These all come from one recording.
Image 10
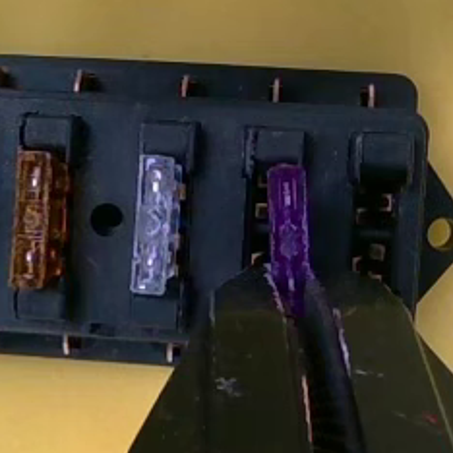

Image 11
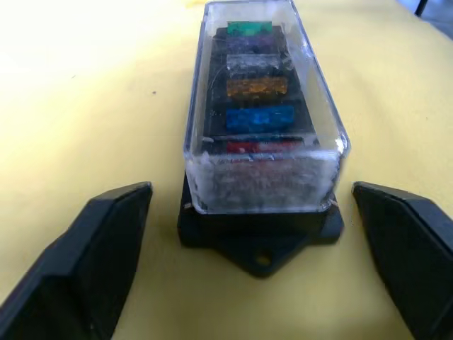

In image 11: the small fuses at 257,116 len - 19 mm.
